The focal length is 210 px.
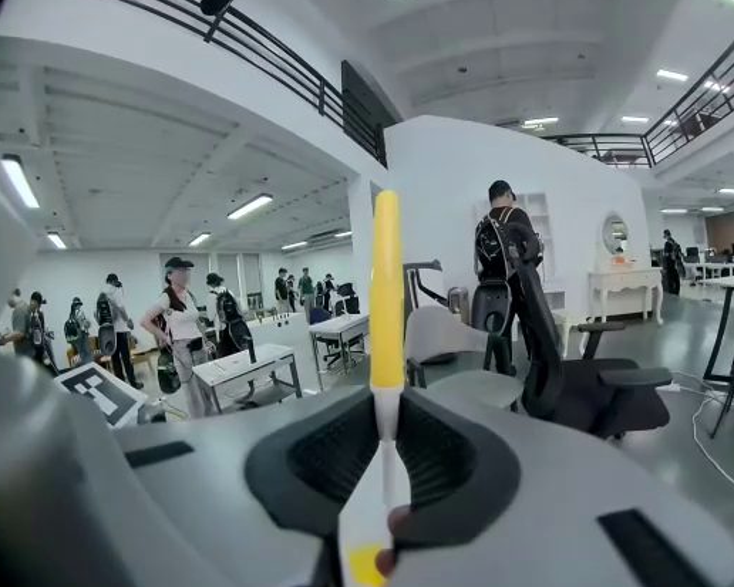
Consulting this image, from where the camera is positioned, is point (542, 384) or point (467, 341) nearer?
point (542, 384)

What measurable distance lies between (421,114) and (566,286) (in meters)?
6.210

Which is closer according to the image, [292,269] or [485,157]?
[485,157]

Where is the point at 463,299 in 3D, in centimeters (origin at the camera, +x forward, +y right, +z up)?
(255.6, 121.4, -8.0)

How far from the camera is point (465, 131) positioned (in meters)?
2.538

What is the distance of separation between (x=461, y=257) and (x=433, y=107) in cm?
534.0

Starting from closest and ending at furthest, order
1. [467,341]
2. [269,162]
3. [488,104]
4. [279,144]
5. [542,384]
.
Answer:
1. [542,384]
2. [467,341]
3. [279,144]
4. [269,162]
5. [488,104]

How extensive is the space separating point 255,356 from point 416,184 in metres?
3.072

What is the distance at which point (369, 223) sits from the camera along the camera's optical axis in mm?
2684

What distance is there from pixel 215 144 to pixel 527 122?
7963 mm

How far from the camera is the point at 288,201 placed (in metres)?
3.777

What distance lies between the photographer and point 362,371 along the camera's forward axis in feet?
7.347

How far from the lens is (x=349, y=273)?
583.0 centimetres

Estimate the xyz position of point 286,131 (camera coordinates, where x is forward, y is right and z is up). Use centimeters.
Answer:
(162.6, -76.6, 144.9)

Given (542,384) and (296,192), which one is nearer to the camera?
(542,384)

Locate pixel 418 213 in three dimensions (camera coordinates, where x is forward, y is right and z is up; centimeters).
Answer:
(306.7, 77.4, 121.4)

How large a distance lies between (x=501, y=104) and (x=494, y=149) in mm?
4444

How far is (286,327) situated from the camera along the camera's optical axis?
4773 mm

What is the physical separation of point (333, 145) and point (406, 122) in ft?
5.746

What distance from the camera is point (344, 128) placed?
2669mm

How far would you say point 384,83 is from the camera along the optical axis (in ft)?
11.228

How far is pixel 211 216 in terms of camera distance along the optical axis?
3.781 meters

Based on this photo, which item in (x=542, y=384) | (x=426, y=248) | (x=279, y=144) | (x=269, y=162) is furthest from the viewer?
(x=426, y=248)
